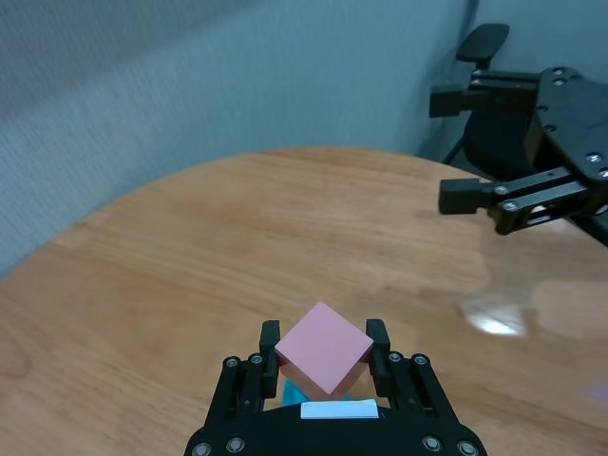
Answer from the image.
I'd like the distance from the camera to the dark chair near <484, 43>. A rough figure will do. 37 inches.
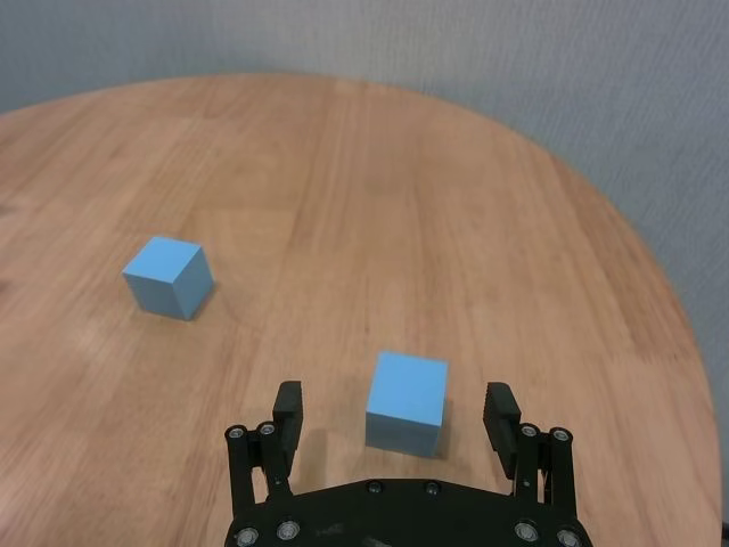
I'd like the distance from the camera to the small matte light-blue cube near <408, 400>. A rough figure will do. 7 inches.
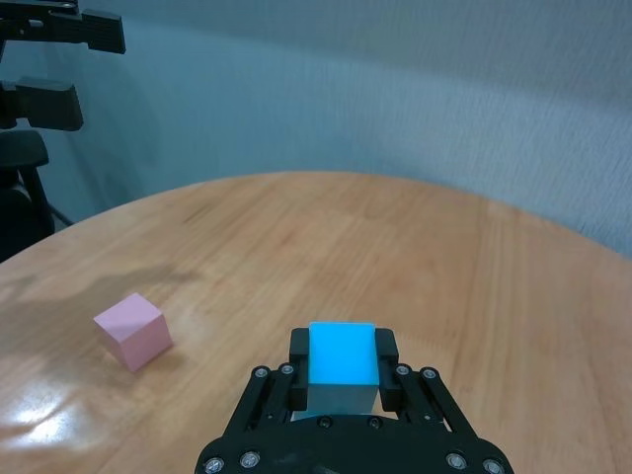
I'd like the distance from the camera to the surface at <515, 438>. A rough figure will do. 8 inches.
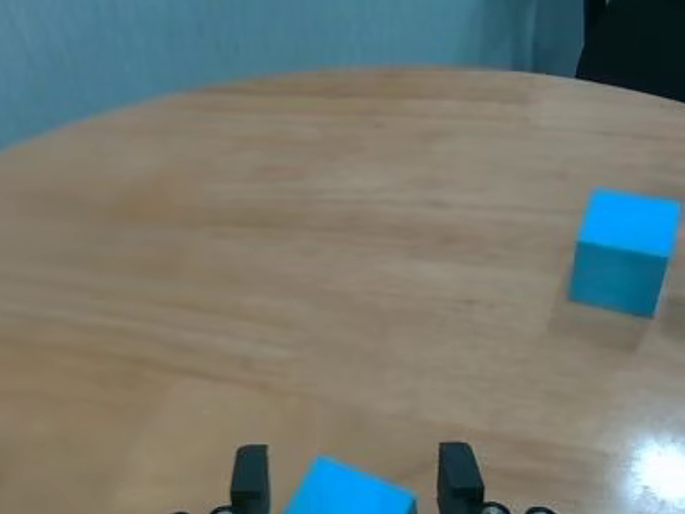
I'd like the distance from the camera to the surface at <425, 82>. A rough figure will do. 15 inches.
